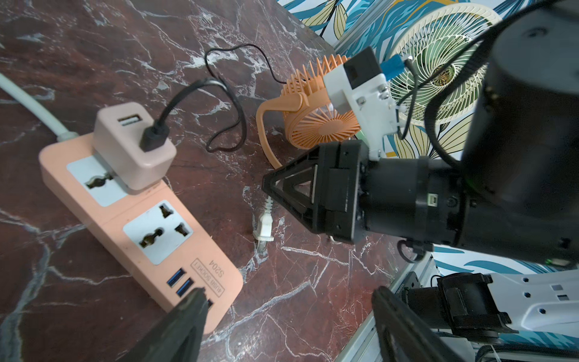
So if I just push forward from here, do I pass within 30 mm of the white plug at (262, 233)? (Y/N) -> N
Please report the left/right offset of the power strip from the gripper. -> left 102 mm
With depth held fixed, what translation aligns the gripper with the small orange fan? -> right 37 mm, up 25 mm
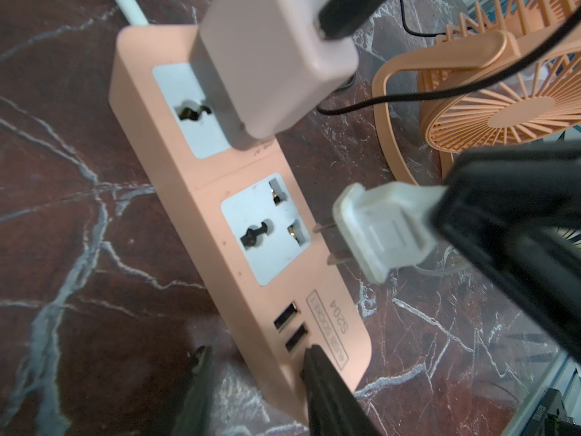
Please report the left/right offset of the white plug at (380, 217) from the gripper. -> right 35 mm
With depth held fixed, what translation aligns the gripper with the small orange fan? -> right 189 mm, up 67 mm
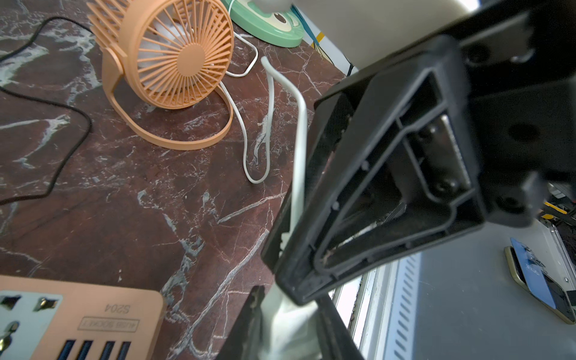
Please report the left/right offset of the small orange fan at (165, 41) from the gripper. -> left 119 mm
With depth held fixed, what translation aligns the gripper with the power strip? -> left 147 mm, down 49 mm
